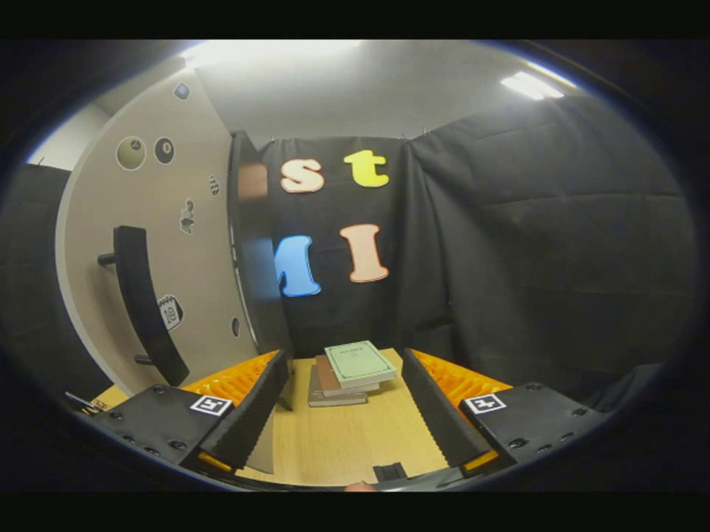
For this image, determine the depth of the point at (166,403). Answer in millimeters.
roughly 59 millimeters
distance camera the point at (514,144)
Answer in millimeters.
roughly 611 millimeters
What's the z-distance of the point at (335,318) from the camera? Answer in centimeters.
roughly 101.3 centimeters
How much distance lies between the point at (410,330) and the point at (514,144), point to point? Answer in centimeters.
roughly 100.2 centimeters
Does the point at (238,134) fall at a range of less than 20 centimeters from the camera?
no
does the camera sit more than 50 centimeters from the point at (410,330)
yes
